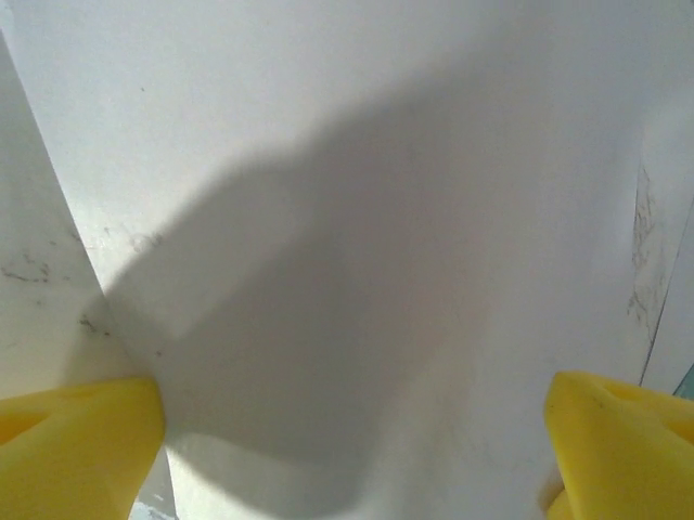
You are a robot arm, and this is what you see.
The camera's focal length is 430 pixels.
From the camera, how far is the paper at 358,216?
Estimated at 10.8 cm.
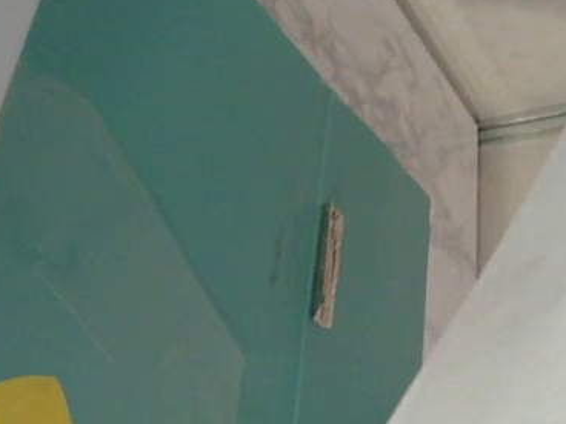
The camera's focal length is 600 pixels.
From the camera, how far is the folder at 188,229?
Estimated at 35.9 cm.
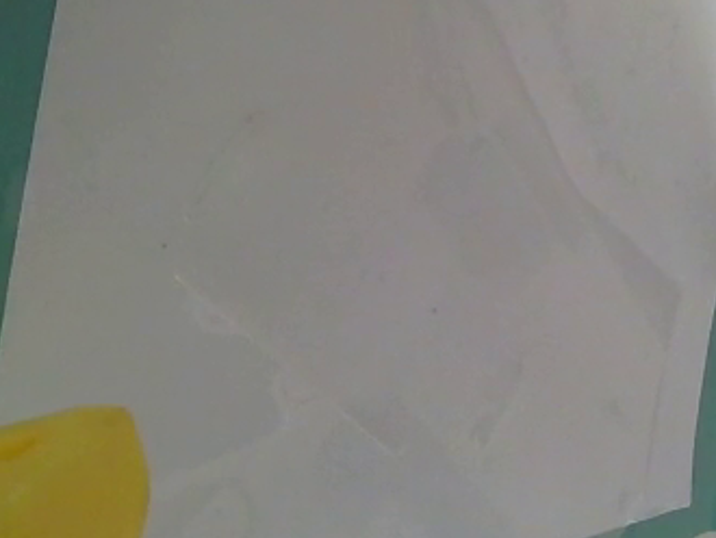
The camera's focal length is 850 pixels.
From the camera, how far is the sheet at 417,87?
Estimated at 16.5 cm.
